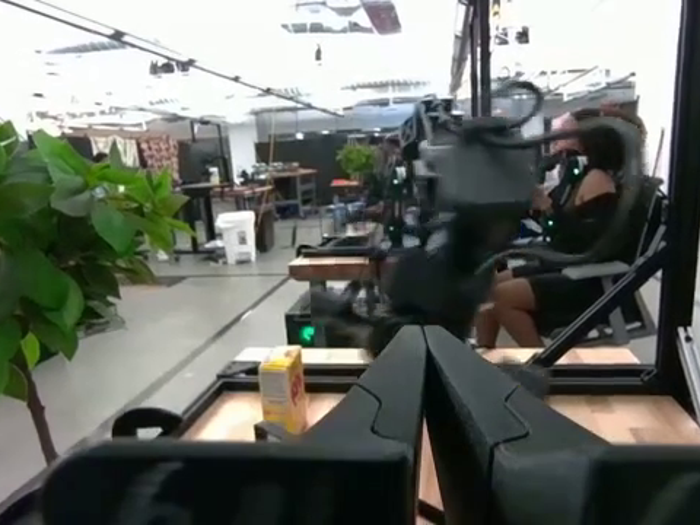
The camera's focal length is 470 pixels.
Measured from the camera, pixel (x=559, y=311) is 1928mm away.
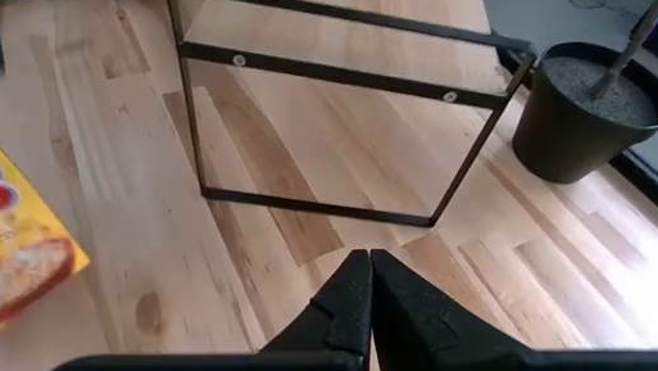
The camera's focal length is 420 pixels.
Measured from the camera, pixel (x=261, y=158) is 391mm away.
